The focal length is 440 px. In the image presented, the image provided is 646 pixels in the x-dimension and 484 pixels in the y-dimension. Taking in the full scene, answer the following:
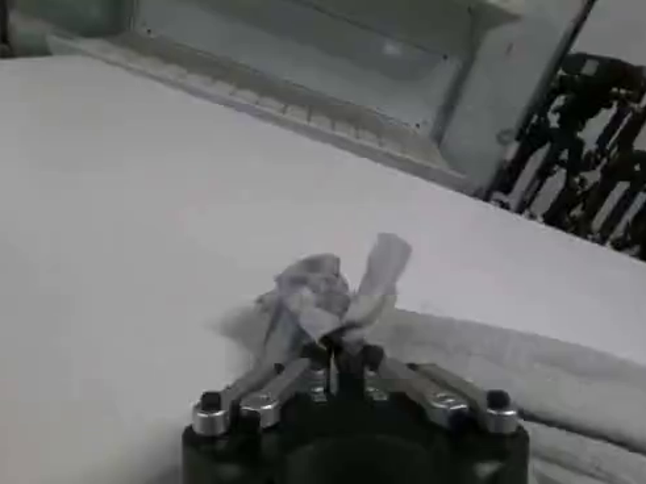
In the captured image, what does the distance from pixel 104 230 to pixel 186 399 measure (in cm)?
13.4

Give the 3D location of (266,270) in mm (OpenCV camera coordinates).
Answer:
(-38, 19, 288)

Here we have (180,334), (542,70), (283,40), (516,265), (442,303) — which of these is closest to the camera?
(180,334)

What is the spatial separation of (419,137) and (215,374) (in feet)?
3.636

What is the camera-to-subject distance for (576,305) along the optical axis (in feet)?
1.354

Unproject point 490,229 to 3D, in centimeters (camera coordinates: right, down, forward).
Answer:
(20.0, -1.5, 52.5)

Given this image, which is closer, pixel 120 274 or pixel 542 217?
pixel 120 274

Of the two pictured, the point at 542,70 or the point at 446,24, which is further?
the point at 446,24

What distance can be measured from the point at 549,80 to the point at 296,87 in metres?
0.664

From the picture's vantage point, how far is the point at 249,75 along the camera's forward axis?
1.146m

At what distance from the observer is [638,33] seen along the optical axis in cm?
137.2

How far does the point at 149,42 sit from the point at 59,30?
0.810 feet

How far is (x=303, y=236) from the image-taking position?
0.346 m

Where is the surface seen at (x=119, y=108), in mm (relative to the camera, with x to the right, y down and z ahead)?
(-216, -141, 455)

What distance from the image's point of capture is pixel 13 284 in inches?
7.95

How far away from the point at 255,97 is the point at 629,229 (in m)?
1.139

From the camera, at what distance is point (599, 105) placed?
0.976 meters

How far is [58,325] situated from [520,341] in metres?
0.268

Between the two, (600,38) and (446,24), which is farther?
(600,38)

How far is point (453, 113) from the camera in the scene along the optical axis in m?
1.173

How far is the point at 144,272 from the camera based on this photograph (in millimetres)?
243

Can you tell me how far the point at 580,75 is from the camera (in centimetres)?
104.8

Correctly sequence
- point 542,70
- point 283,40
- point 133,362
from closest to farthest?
point 133,362 → point 542,70 → point 283,40
